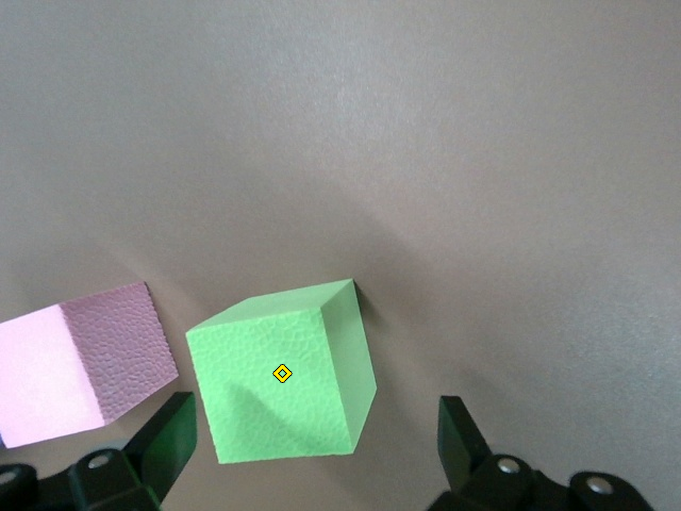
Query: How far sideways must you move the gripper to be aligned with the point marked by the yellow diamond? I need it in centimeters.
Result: 1.4 centimetres to the left
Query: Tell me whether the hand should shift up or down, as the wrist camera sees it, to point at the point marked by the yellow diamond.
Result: up
